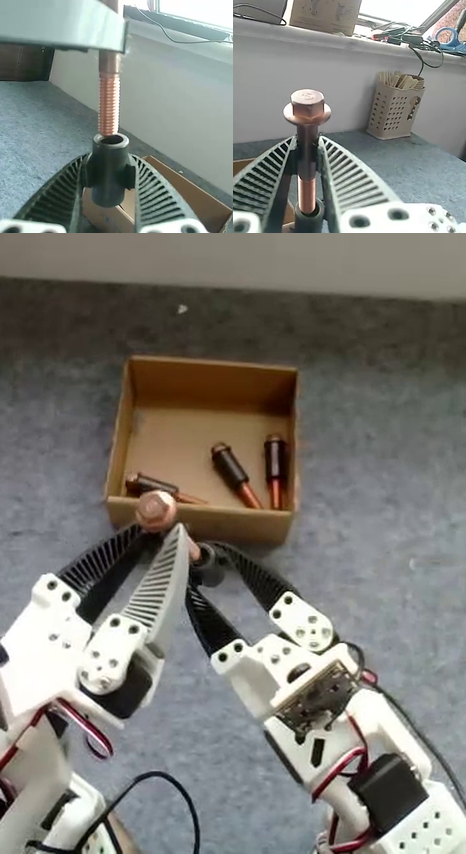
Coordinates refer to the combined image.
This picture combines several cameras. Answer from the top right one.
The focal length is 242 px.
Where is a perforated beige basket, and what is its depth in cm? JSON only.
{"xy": [393, 106], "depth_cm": 65.9}
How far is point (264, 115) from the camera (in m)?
0.55
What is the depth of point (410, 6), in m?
1.12
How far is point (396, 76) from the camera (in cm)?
67.0
